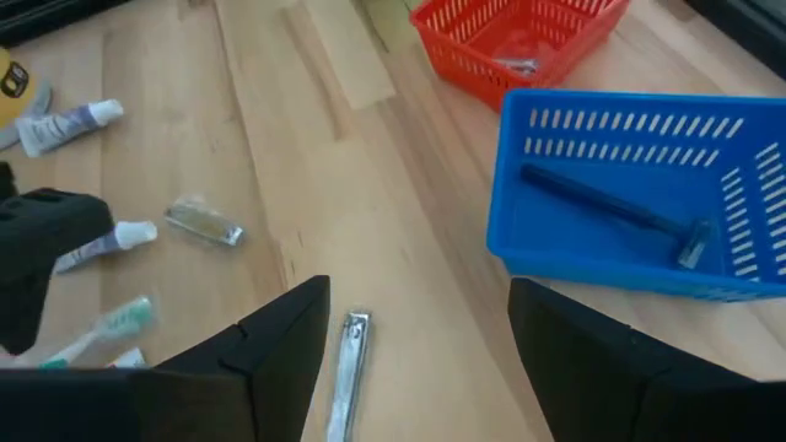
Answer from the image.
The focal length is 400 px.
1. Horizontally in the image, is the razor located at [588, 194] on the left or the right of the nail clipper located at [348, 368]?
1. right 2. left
1
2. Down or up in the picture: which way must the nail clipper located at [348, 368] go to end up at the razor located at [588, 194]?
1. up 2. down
1
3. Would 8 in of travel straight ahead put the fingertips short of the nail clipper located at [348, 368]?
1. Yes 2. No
2
